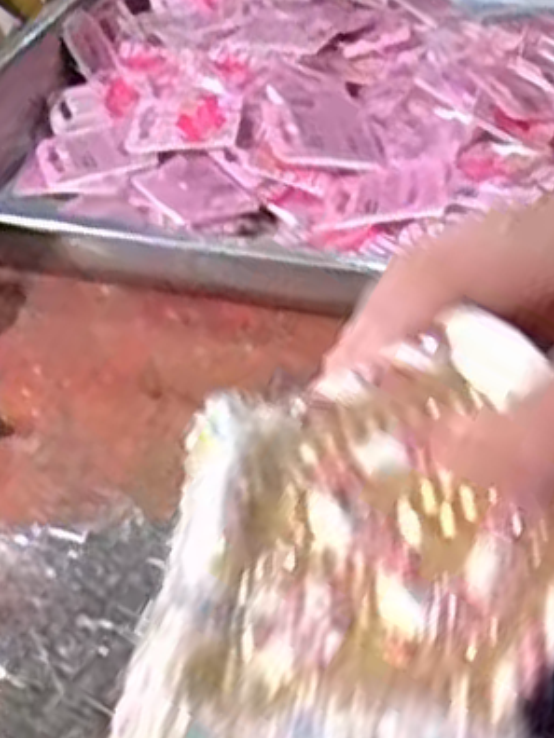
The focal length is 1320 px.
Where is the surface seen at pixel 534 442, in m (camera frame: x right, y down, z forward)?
(0.035, 0.010, 0.182)

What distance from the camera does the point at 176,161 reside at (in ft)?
2.228

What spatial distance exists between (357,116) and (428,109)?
1.66 inches

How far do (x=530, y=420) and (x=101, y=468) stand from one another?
0.344m

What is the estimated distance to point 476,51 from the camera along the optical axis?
0.771 meters

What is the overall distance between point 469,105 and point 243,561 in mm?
559

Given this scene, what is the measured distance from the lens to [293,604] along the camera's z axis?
19.0 cm

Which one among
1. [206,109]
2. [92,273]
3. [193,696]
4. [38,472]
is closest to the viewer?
[193,696]

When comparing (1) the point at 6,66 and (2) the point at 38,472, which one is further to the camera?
(1) the point at 6,66

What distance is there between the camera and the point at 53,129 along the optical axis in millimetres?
722

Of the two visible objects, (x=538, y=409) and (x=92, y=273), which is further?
(x=92, y=273)

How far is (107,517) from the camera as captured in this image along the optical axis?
1.601 feet

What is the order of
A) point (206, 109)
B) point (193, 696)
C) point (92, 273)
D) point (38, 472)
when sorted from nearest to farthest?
point (193, 696), point (38, 472), point (92, 273), point (206, 109)

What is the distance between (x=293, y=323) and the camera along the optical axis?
0.588 metres

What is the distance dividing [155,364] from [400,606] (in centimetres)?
38.8

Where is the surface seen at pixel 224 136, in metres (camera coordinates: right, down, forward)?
(-0.027, -0.121, 0.678)

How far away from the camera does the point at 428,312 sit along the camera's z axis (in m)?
0.211

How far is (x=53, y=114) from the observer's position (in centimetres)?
73.3

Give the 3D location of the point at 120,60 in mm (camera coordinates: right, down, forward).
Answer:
(-95, -186, 783)

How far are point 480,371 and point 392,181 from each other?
1.489 feet

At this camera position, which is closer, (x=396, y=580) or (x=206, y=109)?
(x=396, y=580)

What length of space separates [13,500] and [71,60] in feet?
1.170

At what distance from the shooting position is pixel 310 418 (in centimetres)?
20.1
